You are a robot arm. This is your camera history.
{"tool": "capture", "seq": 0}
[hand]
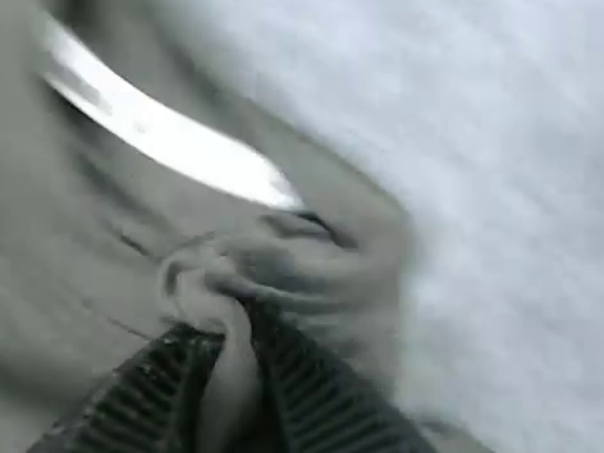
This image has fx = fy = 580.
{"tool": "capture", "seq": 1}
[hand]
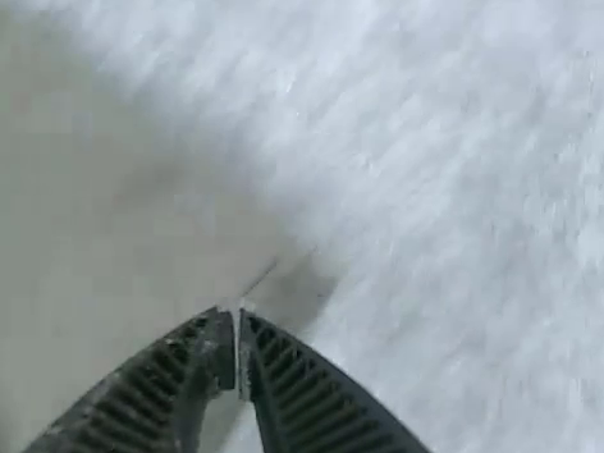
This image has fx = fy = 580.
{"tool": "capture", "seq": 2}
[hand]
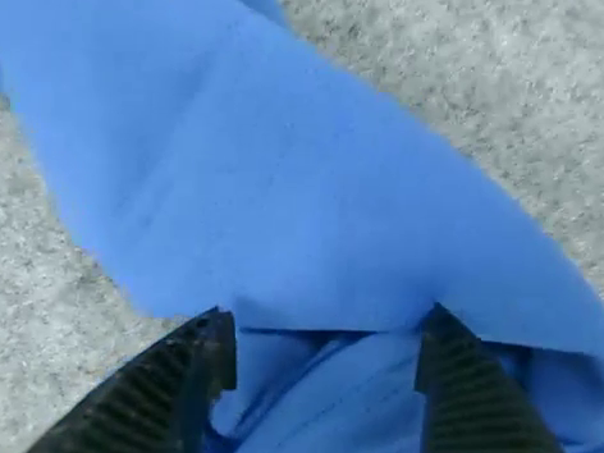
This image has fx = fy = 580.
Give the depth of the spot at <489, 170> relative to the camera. 191 millimetres
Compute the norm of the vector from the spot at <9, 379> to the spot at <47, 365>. 14 millimetres
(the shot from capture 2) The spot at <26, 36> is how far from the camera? 144 millimetres
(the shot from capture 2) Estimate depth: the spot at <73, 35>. 142 millimetres
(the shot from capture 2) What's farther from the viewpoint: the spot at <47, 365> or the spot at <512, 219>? The spot at <47, 365>
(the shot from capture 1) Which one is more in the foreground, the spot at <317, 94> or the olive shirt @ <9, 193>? The olive shirt @ <9, 193>
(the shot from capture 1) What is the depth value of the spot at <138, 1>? 177 millimetres
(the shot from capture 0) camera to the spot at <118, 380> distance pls 102 millimetres
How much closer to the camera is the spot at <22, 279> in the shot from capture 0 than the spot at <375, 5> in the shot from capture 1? 74 millimetres
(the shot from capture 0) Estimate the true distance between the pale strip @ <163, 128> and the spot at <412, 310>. 70 millimetres
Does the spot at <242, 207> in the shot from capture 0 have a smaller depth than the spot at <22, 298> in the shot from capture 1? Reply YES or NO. YES
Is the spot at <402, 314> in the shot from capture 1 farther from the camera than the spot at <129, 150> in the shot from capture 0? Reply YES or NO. YES
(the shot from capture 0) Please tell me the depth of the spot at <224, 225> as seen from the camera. 125 millimetres
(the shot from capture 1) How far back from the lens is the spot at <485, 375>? 239 millimetres
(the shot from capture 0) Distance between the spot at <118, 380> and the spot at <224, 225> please 39 millimetres
